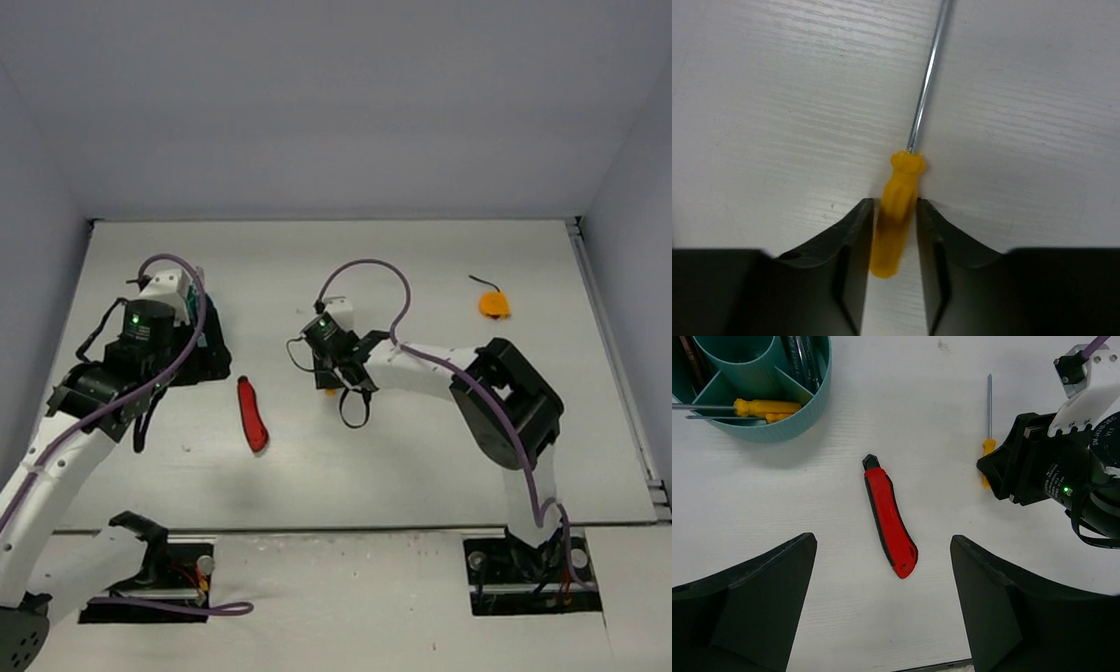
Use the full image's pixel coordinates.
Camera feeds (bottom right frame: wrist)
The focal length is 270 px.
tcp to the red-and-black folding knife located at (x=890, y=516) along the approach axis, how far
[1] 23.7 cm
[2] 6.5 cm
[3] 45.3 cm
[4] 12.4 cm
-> 4
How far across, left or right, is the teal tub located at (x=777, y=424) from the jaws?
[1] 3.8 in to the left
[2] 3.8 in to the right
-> 1
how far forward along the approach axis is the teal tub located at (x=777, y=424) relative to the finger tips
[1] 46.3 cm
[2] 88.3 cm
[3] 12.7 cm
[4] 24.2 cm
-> 3
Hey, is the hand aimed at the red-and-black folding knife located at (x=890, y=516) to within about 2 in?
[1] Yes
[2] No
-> 2
